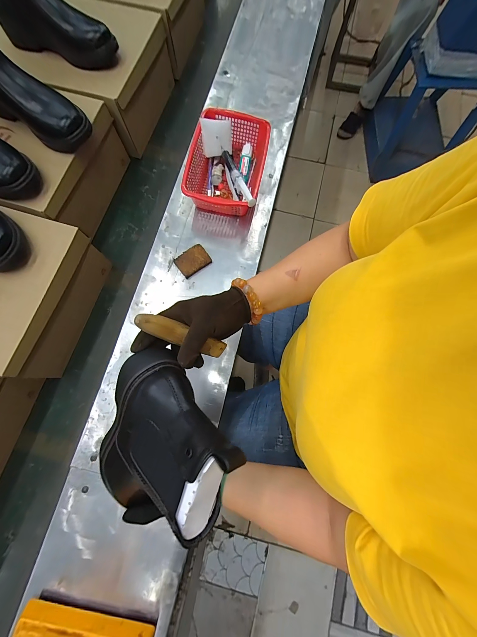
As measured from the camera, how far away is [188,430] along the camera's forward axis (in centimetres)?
20.6

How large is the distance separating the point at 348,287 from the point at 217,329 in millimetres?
150

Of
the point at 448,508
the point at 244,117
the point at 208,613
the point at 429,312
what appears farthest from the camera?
the point at 208,613

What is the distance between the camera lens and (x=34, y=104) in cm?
40.1

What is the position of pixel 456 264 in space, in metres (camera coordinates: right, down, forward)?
(0.151, -0.037, 0.171)

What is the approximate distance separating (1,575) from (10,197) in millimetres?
632

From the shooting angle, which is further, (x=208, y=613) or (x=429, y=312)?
(x=208, y=613)

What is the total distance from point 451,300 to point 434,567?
0.161 m

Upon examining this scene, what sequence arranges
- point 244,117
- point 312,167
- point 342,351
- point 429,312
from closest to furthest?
point 429,312 → point 342,351 → point 244,117 → point 312,167

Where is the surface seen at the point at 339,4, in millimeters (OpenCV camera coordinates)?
(535, -1652, 1298)

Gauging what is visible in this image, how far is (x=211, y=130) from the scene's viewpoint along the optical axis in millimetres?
517

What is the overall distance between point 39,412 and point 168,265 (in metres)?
0.371

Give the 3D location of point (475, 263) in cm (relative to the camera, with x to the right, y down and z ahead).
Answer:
(15.6, -3.6, 16.2)

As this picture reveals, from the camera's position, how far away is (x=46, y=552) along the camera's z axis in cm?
38.9

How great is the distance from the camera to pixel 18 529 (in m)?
0.418

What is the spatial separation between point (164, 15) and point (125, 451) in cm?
83.6

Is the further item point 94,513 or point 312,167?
point 312,167

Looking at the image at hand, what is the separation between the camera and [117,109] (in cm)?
48.7

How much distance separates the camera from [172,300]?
19.68 inches

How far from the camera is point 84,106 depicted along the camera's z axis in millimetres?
474

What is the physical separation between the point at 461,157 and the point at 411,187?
46mm

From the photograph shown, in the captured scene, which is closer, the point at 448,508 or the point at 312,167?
the point at 448,508

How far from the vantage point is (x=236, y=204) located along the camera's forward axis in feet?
1.592
